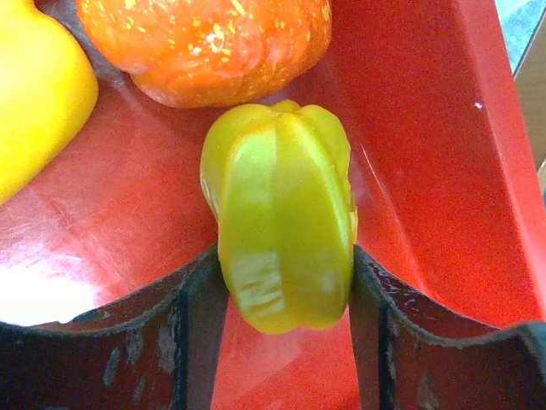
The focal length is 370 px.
The z-distance from the camera to the orange pepper located at (203,38) is 3.4 in.
The camera depth at the red tray located at (446,172) is 5.2 in.
Judging by eye, the ribbed yellow-green fruit located at (284,213) is 4.0 in from the camera.
Comparing pixel (381,172) with the yellow pepper located at (2,111), the object at greater depth is pixel (381,172).
Measured from the camera, pixel (509,300) is 5.5 in away.
The camera depth at pixel (276,65) is 4.0 in.
Judging by eye, pixel (288,196) is 3.9 in from the camera.
